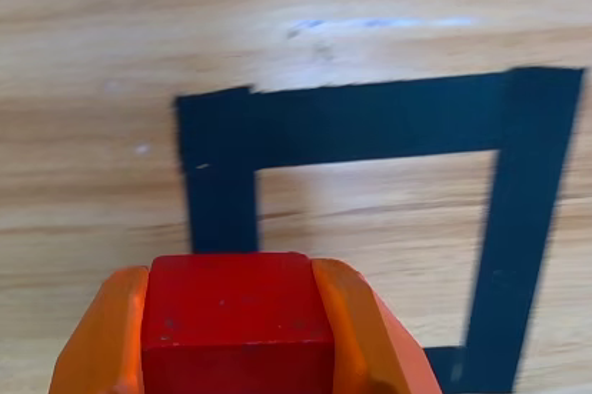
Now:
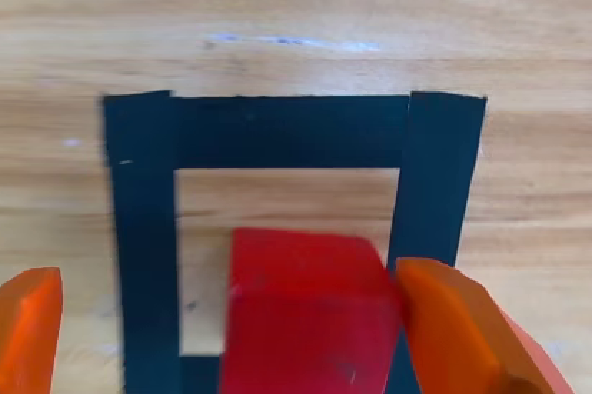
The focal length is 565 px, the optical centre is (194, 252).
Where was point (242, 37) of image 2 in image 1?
[328, 22]
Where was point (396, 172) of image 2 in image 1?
[493, 153]
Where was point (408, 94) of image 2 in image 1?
[501, 72]
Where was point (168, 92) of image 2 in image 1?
[247, 87]
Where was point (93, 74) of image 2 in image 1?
[165, 74]
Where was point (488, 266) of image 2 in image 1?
[584, 242]
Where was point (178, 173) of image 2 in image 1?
[258, 173]
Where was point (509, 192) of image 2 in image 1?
out of view
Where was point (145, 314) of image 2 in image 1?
hidden
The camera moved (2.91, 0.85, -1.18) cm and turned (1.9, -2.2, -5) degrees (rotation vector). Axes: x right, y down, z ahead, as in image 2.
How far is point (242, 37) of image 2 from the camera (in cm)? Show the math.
In image 1: (328, 22)
Lens distortion: small
Without the rotation = (328, 22) rotated by (-1.9, 2.2, 5) degrees = (368, 55)
Shift in x = 368 - 242 = 126 px
Pixels from centre = 368 - 194 = 174 px
Depth = (focal length * move right - pixels from centre * move ahead) / shift = (565 * 2.91 - 174 * (-1.18)) / 126 = (1644.15 - (-205.32)) / 126 = 1849.47 / 126 = 14.7 cm
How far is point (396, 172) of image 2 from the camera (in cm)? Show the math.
In image 1: (493, 153)
Lens distortion: small
Without the rotation = (493, 153) rotated by (-1.9, 2.2, 5) degrees = (527, 198)
Shift in x = 527 - 396 = 131 px
Pixels from centre = 527 - 194 = 333 px
Depth = (focal length * move right - pixels from centre * move ahead) / shift = (565 * 2.91 - 333 * (-1.18)) / 131 = (1644.15 - (-392.94)) / 131 = 2037.09 / 131 = 15.6 cm
